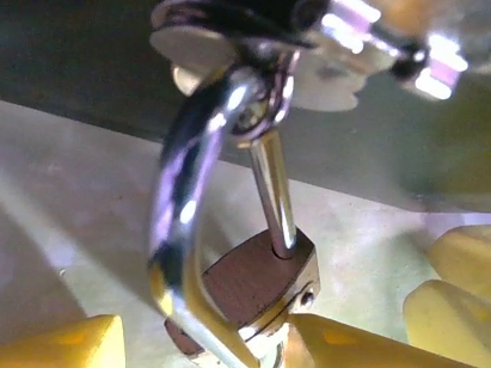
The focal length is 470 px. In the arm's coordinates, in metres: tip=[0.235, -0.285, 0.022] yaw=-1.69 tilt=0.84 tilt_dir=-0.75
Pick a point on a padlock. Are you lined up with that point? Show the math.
Padlock: pixel (247, 287)
Going straight down, the gripper lands at: (202, 307)
Error right in the image ≈ 0.005 m
Error up in the image ≈ 0.005 m
Image right, in the arm's axes = (cos(yaw), sin(yaw)) = (cos(-1.69), sin(-1.69)) = (-0.119, -0.993)
Image up, in the arm's axes = (-sin(yaw), cos(yaw)) = (0.993, -0.119)
Move = error right × image right + error up × image up = 0.005 × (-0.119, -0.993) + 0.005 × (0.993, -0.119) = (0.004, -0.006) m
Goal = tip + move = (0.235, -0.285) + (0.004, -0.006) = (0.239, -0.291) m
Length of the move = √(0.004² + (-0.006)²) = 0.007 m
Lined up (within 0.02 m)? 0.007 < 0.02, so yes
